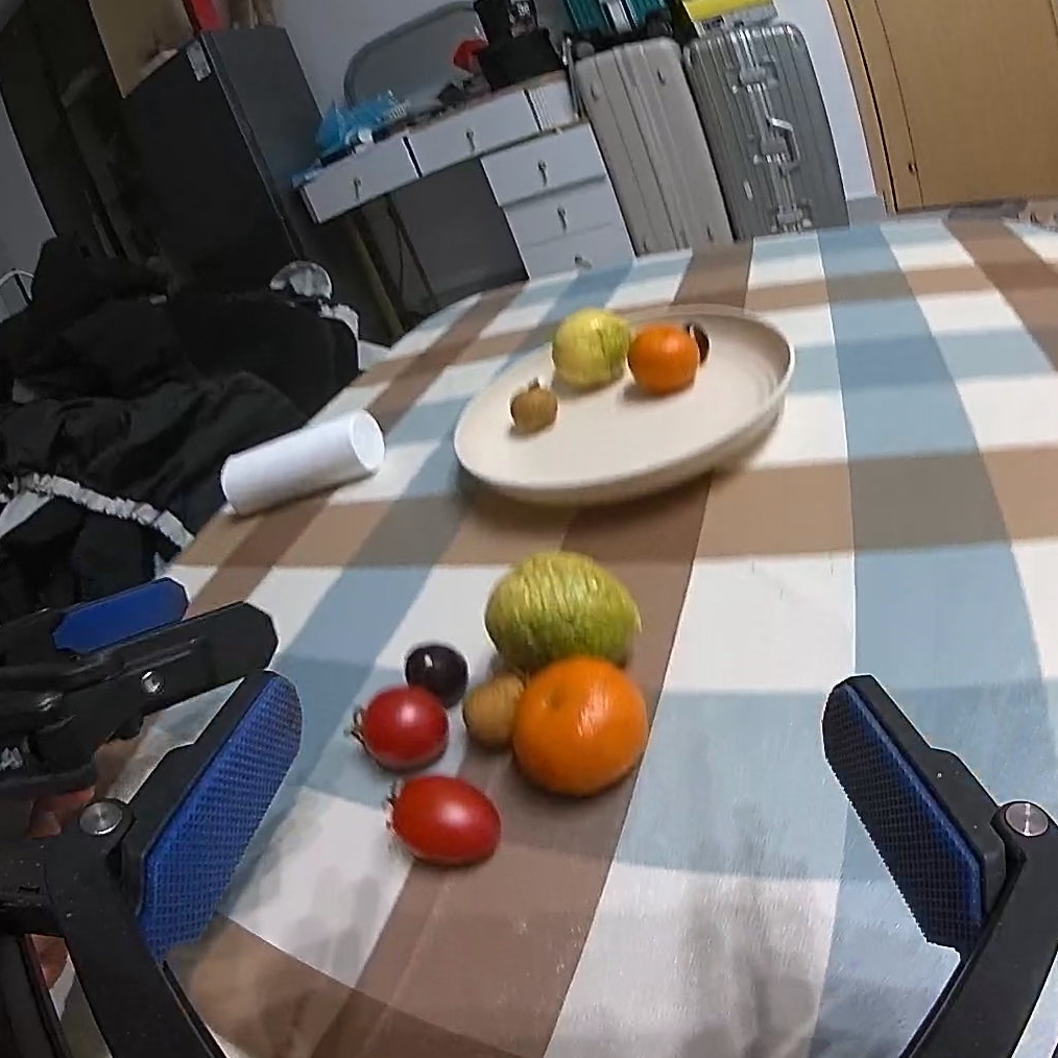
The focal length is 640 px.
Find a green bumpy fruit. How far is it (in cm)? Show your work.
Position in the image: (557, 605)
Edge pixels: (486, 618), (634, 603)
Size in the image = sqrt((634 - 486)^2 + (618 - 603)^2) = 149 px
Actual size ≈ 5.2 cm
Depth = focal length * actual size / size in the image = 640 * 5.2 / 149 = 22.3 cm
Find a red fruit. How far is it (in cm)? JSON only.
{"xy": [447, 822], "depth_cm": 17.8}
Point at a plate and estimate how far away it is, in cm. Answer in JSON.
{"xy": [615, 440], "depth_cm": 36.7}
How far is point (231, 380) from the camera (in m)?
0.768
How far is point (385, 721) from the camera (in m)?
0.216
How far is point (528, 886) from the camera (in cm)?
17.3
